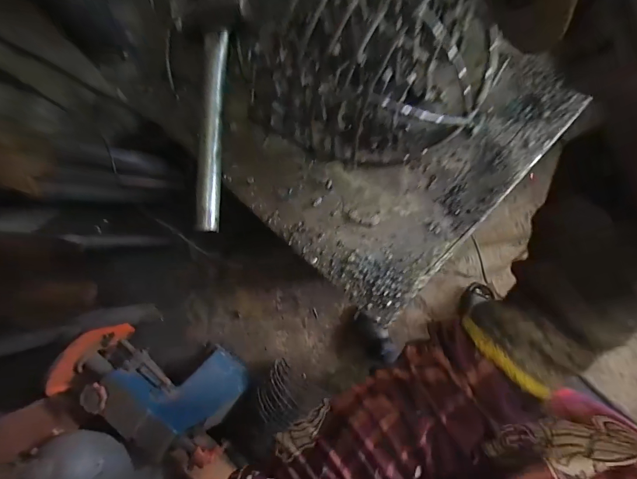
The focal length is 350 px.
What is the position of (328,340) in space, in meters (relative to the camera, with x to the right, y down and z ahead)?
(0.034, 0.351, 1.223)

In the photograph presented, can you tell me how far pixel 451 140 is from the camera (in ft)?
1.123

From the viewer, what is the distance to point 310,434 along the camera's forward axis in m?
0.231

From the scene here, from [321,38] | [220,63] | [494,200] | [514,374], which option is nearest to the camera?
[514,374]

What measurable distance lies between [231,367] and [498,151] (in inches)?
43.89

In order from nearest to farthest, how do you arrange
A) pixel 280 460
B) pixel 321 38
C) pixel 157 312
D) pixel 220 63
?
pixel 280 460 < pixel 321 38 < pixel 220 63 < pixel 157 312

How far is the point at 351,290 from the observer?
330 mm

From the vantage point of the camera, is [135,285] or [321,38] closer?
[321,38]

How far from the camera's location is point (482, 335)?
21.6cm

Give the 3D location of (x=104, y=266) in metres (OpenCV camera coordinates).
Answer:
(-0.729, 0.092, 1.191)

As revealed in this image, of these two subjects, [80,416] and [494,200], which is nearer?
[494,200]

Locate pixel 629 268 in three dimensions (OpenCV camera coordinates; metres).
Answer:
(0.145, 0.013, 0.163)

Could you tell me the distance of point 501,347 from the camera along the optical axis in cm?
20.9

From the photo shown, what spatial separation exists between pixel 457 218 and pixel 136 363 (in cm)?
96.0

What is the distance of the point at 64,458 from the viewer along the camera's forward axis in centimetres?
69.7

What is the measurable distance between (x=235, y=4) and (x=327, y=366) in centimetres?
110.3

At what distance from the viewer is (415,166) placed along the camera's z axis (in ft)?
1.126

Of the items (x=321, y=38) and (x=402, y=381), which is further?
(x=321, y=38)

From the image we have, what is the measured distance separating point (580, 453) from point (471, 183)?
21.9 centimetres

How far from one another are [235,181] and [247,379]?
105.4 centimetres

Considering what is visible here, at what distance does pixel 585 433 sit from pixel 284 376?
3.308 ft

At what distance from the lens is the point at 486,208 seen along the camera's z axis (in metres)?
0.327

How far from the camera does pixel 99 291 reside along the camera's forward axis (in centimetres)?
115.8
